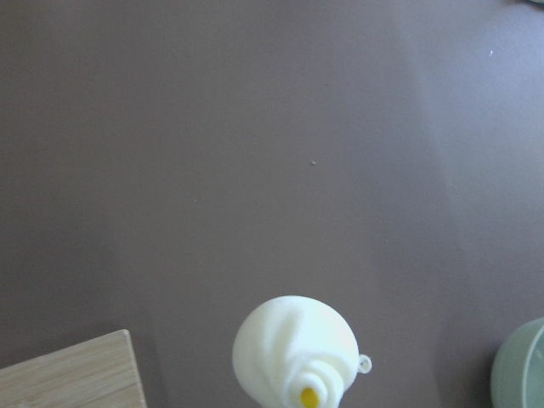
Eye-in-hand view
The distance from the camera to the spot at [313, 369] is 14.0 centimeters.
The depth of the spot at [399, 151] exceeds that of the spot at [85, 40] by 8.3 centimeters.
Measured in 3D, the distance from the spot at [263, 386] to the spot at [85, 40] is 27.5 centimeters.
